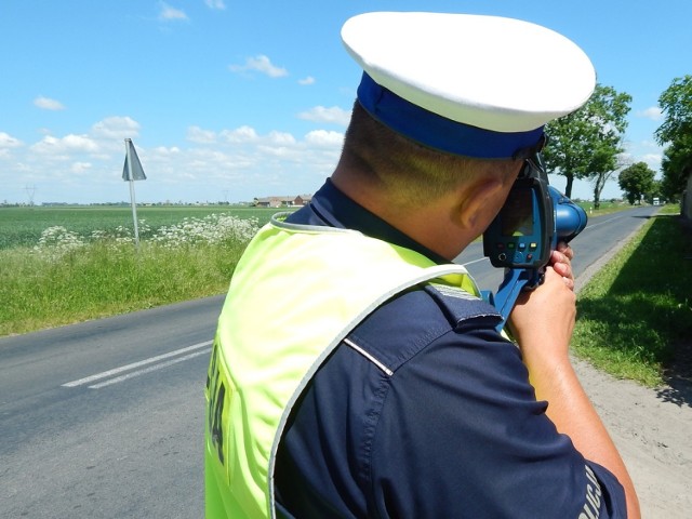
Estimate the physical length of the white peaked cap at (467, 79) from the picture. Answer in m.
About 0.26 meters.

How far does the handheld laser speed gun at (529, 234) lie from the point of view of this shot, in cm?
Approximately 101 centimeters.

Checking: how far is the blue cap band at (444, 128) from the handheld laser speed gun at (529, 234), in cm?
Around 25 centimeters, point to point.

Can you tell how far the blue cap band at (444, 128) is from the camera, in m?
Maybe 0.83 meters.

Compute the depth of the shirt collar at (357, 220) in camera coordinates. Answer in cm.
Around 88 centimeters.

